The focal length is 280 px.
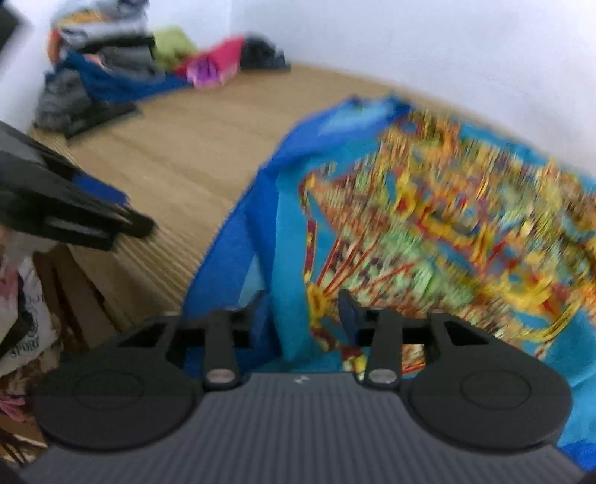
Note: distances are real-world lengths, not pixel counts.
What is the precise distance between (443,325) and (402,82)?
2.651 ft

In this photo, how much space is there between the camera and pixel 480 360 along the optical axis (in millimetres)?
61

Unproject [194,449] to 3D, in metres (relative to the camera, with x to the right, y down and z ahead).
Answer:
(-0.019, 0.034, 0.038)

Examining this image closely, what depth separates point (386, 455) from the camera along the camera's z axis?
38 millimetres

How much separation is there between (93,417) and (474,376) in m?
0.089

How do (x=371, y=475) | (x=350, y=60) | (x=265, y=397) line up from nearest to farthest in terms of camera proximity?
1. (x=371, y=475)
2. (x=265, y=397)
3. (x=350, y=60)

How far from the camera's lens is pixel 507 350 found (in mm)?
62

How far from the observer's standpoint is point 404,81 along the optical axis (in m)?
0.641

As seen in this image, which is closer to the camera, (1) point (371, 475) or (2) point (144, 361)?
(1) point (371, 475)

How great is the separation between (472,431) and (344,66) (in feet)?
3.006

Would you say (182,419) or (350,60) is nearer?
(182,419)

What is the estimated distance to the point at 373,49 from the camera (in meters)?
0.624

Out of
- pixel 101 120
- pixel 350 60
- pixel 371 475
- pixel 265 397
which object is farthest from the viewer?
pixel 350 60

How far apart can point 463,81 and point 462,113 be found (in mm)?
96

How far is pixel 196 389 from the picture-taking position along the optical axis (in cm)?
5.5

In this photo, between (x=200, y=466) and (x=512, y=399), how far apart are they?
0.217ft

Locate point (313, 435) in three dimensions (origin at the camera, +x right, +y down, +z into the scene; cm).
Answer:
(0.2, 3.3, 4.4)

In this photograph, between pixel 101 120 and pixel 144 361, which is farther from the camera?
pixel 101 120

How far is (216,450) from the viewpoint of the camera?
38 millimetres

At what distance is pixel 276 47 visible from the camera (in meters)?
0.756

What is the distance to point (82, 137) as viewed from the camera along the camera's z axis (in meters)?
0.424

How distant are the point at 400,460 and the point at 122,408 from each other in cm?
5.6

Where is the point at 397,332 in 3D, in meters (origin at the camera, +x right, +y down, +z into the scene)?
(0.030, 0.024, 0.084)
